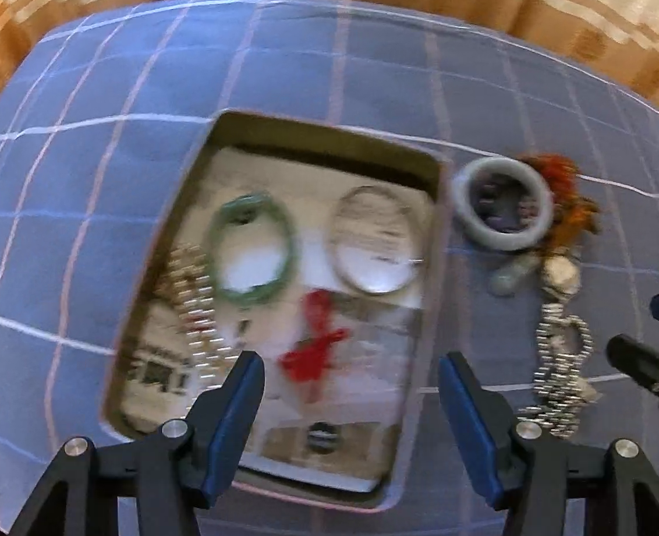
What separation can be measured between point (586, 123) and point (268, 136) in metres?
0.333

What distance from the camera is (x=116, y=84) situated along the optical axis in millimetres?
263

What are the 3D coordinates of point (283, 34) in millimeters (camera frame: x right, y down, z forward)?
(-48, -226, 291)

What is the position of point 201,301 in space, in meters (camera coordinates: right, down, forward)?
(-0.074, 0.019, 0.197)

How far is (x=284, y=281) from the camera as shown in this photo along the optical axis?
21.3 cm

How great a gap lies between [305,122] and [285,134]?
0.020m

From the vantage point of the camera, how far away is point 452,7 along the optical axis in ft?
1.970

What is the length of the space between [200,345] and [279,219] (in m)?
0.092

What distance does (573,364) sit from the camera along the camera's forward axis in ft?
0.658

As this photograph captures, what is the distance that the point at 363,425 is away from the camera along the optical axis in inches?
7.43

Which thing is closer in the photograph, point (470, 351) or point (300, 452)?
point (300, 452)

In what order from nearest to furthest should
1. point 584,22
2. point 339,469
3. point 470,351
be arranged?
point 339,469 < point 470,351 < point 584,22

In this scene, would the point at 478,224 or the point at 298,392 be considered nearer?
the point at 298,392

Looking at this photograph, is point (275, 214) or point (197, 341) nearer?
point (197, 341)

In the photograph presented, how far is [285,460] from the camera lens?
17.9 centimetres

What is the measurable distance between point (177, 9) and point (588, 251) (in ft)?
1.603

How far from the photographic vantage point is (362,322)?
0.210m

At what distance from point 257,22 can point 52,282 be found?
302mm

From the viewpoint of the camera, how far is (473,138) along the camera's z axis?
265 millimetres

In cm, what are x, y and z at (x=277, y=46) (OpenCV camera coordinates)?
(-5.1, -20.6, 28.5)

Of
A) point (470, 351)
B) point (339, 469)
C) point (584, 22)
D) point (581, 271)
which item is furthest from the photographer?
point (584, 22)

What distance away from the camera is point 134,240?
0.709 ft

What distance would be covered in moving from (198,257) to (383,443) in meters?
0.154
